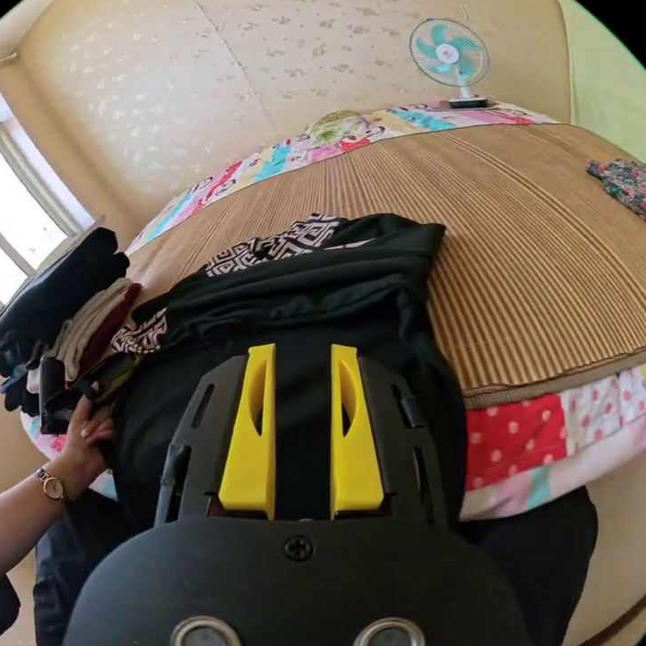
**Question:** If I'm looking through this camera, how far away is the spot at pixel (x=184, y=556)?
[1] 2.2 cm
[2] 3.2 cm
**Answer:** [2] 3.2 cm

**Question:** How far is the spot at pixel (x=81, y=271) from me, looking through this camera?
[1] 137.3 cm
[2] 40.6 cm
[3] 74.7 cm
[4] 252.5 cm
**Answer:** [2] 40.6 cm

**Question:** How far is the spot at pixel (x=469, y=399) from where the picture was taken?
[1] 17.6 cm
[2] 29.7 cm
**Answer:** [1] 17.6 cm

